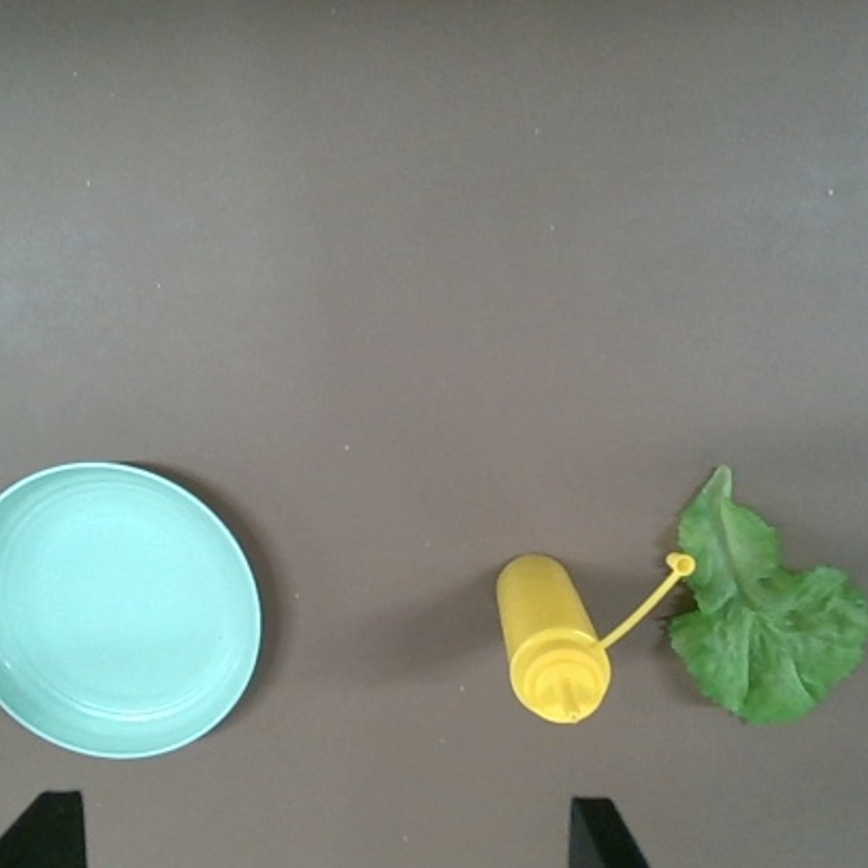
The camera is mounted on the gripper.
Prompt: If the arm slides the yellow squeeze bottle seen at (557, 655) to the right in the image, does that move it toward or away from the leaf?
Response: toward

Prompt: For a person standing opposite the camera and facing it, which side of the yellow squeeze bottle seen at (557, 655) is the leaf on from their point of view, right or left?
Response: left

